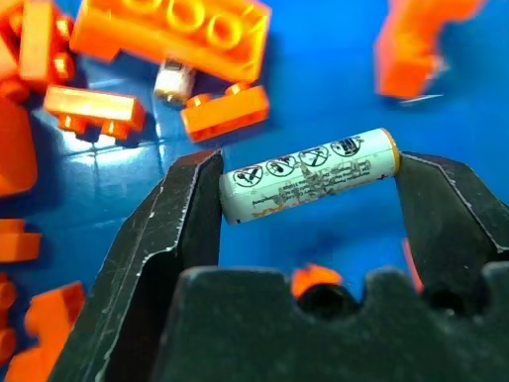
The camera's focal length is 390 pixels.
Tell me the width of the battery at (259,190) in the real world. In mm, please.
I'd put it at 14 mm.

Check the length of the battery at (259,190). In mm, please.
Somewhere around 50 mm.

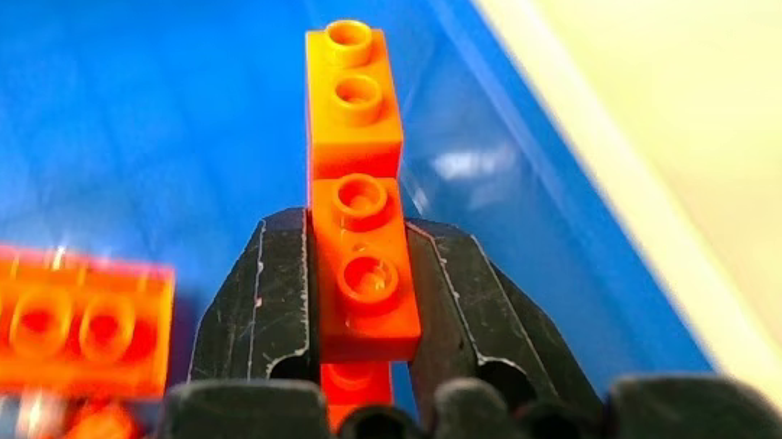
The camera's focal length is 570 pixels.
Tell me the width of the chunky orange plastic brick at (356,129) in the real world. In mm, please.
I'd put it at 17 mm.

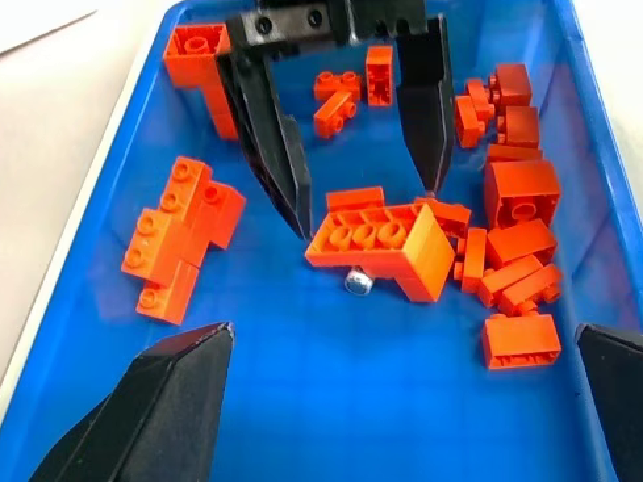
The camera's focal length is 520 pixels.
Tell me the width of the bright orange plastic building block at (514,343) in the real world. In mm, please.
I'd put it at 22 mm.

